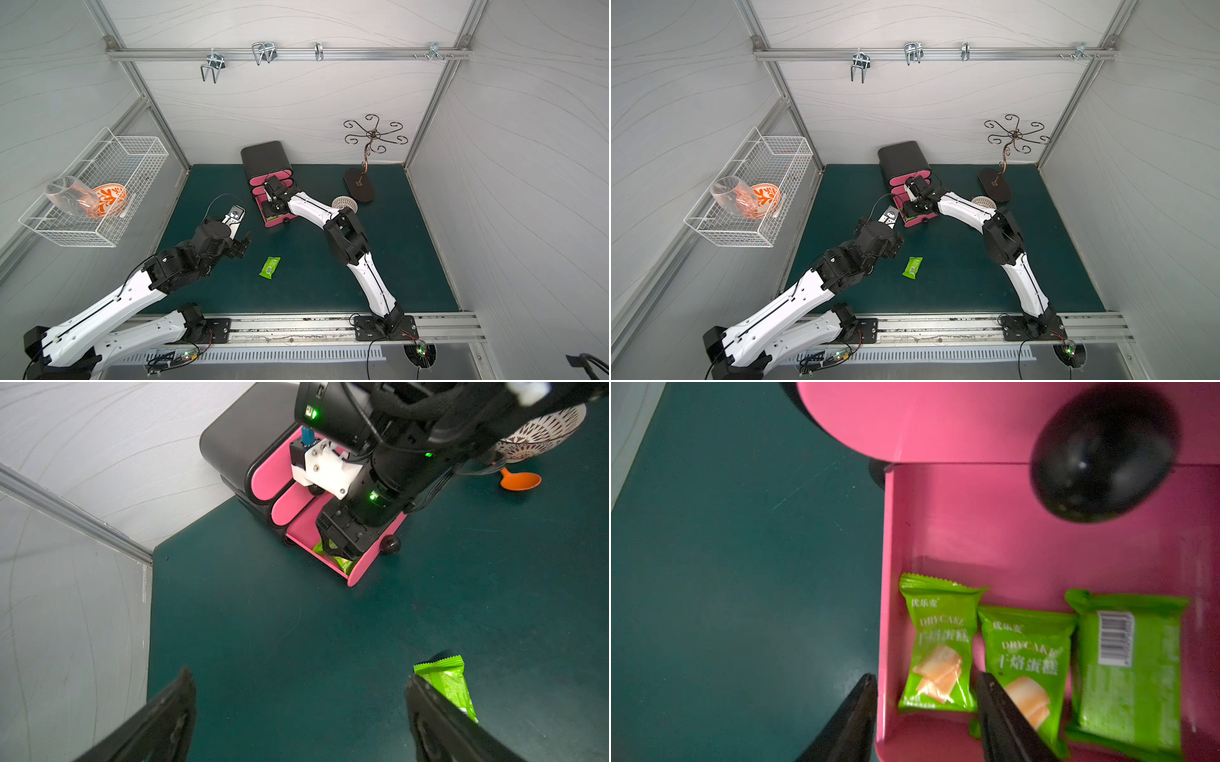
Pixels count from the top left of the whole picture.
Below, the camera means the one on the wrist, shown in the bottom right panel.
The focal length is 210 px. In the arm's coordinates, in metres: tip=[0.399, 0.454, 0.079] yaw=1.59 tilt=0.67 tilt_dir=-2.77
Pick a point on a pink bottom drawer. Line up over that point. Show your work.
Pink bottom drawer: at (973, 530)
Spot straight below the gripper: (934, 670)
Offset right in the image ~ 0.024 m
Offset up in the image ~ 0.083 m
Image right, in the arm's axes = (cos(yaw), sin(yaw)) = (cos(1.59), sin(1.59)) = (-0.019, 1.000)
Image up, in the arm's axes = (-sin(yaw), cos(yaw)) = (-1.000, -0.019)
Move = offset right * image right + offset up * image up = 0.024 * (-0.019, 1.000) + 0.083 * (-1.000, -0.019) = (-0.083, 0.022) m
Goal = tip + move = (0.399, 0.454) + (-0.083, 0.022) = (0.316, 0.476) m
Distance to move = sqrt((-0.083)**2 + 0.022**2) = 0.086 m
Already lined up (within 0.02 m)? 0.086 >= 0.02, so no
